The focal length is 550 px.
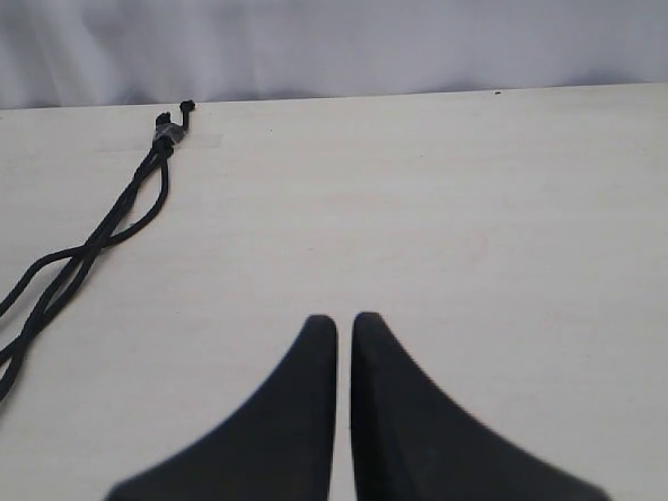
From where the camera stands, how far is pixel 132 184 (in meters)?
0.540

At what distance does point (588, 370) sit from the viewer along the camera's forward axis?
1.112ft

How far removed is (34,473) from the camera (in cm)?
30.7

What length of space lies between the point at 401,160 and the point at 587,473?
343 millimetres

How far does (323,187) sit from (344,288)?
14.7cm

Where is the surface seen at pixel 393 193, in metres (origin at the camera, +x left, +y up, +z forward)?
(-0.054, 0.052, 0.509)

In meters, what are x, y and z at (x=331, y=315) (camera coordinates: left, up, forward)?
(0.002, -0.045, 0.389)

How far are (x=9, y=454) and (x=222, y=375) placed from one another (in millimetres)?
123

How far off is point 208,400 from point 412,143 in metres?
0.358

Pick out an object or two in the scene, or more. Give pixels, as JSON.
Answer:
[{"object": "strands", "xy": [69, 264]}]

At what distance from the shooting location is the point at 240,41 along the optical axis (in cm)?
67.4

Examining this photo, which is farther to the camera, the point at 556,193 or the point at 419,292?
the point at 556,193

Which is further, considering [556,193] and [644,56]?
[644,56]

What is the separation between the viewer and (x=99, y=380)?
35.6cm

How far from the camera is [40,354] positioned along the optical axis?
1.235 ft

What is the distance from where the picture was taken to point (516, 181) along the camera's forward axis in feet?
1.685

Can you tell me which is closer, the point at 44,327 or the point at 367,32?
the point at 44,327

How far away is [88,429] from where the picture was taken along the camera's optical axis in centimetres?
32.7
